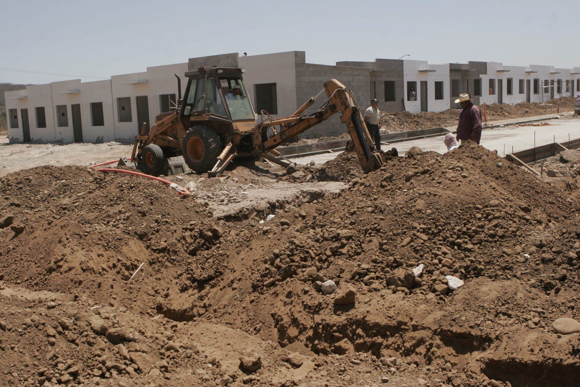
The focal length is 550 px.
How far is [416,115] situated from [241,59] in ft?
39.3

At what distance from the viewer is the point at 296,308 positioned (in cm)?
526

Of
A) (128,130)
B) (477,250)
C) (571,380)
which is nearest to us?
(571,380)

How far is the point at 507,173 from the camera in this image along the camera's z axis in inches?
303

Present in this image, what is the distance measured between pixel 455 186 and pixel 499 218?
2.54 feet

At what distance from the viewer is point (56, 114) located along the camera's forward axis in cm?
3228

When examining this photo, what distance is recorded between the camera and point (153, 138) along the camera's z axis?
45.8ft

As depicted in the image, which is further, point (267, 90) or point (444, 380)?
point (267, 90)

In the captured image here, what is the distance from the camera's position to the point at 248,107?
1287 cm

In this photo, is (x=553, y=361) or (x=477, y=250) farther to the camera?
(x=477, y=250)

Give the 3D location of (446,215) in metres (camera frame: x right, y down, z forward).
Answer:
(1.72, 0.24, 6.07)

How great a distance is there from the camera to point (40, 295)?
615cm

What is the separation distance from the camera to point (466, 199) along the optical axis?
248 inches

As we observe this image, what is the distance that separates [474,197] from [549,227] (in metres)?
0.86

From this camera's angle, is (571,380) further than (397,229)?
No

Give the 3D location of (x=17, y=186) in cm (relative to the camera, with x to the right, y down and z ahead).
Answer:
(-498, -12, 1005)

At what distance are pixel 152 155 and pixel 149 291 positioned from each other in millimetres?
6829

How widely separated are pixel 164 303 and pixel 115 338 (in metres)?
1.59

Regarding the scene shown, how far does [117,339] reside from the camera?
467 centimetres

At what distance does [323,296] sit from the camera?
527 centimetres

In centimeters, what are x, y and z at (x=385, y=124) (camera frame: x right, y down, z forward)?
(475, -344, 2756)

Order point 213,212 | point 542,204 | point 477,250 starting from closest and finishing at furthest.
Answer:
1. point 477,250
2. point 542,204
3. point 213,212

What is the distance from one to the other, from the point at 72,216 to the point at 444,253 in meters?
5.36
